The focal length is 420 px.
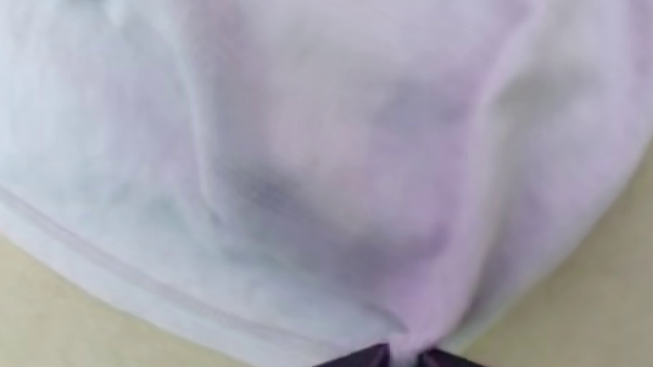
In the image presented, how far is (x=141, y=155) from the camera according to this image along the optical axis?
11.1 centimetres

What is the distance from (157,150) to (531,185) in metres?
0.10

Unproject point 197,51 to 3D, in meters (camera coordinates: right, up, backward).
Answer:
(-0.034, 0.035, -0.103)

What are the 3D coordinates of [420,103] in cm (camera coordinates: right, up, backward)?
(2.4, 2.1, -10.5)

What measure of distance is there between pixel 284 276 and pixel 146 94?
65 millimetres

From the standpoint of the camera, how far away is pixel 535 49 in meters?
0.10

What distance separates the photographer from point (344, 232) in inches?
4.50

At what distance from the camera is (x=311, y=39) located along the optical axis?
0.10 m

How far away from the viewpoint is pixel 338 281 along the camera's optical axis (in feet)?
0.39

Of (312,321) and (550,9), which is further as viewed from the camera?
(312,321)

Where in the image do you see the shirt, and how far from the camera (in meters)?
[333,89], 0.107 meters

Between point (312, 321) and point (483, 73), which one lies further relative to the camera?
point (312, 321)

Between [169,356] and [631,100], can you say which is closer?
[631,100]

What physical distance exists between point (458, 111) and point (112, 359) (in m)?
0.15

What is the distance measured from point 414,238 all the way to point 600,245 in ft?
0.21

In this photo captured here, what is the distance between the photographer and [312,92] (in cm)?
10.7

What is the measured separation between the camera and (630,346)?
0.403ft

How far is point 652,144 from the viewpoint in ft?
0.34
